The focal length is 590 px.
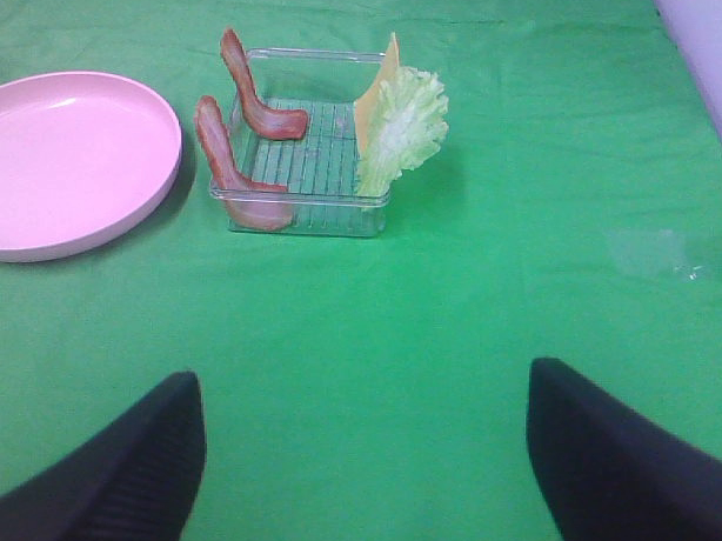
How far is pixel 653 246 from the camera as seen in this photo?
1.531ft

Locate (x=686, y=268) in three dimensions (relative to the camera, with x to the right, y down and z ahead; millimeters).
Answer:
(247, -2, 454)

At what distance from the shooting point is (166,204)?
473 mm

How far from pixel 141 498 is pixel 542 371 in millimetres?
73

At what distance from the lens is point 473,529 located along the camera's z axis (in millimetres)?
333

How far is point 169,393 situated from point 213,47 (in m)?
0.580

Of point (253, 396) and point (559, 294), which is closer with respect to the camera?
point (253, 396)

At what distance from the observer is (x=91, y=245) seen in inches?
16.84

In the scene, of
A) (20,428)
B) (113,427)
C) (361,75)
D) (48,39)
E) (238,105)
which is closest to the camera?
(113,427)

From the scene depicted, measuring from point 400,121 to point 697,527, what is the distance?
0.397 m

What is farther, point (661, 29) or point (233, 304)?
point (661, 29)

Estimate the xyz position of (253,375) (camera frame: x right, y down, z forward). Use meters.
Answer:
(-0.070, 0.068, 0.384)

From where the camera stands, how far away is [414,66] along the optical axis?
1.979 feet

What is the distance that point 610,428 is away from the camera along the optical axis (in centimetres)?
9.0

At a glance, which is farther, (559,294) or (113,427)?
(559,294)

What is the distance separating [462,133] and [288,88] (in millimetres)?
174

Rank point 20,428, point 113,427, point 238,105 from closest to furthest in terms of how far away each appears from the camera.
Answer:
1. point 113,427
2. point 20,428
3. point 238,105

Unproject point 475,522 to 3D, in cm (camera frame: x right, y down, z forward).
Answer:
(6.4, 14.0, 33.5)

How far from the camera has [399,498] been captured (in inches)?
13.44

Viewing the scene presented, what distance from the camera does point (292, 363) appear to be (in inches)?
15.37

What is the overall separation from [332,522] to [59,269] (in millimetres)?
265

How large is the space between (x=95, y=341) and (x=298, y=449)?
6.15 inches

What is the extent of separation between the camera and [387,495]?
34.2 centimetres
